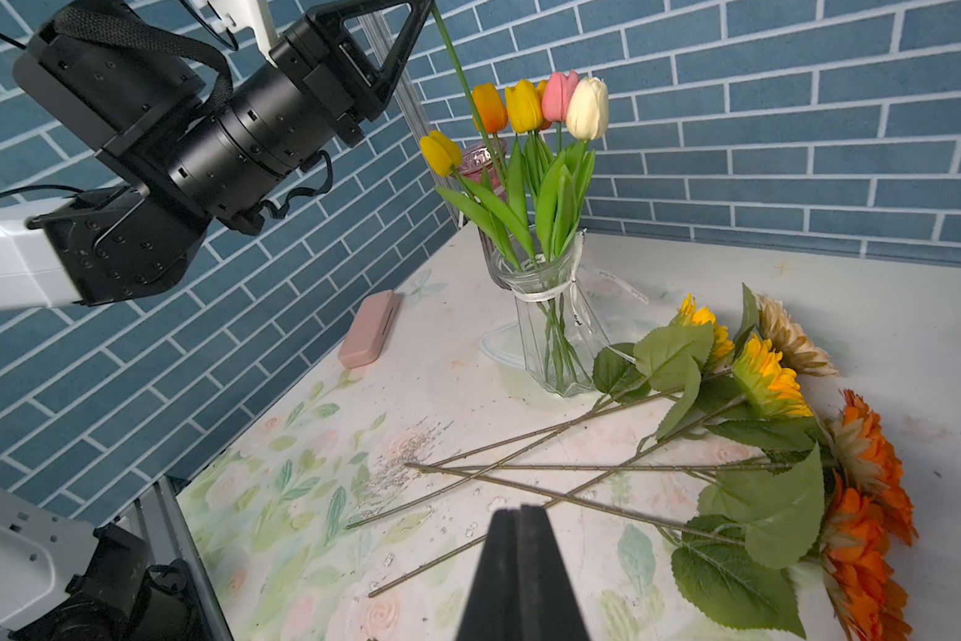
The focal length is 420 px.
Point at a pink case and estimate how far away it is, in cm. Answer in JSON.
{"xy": [365, 339], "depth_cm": 71.1}
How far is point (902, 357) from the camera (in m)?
0.410
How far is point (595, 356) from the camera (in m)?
0.485
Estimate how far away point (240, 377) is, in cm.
73.6
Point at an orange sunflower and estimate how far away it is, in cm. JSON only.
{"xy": [863, 449], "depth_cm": 30.7}
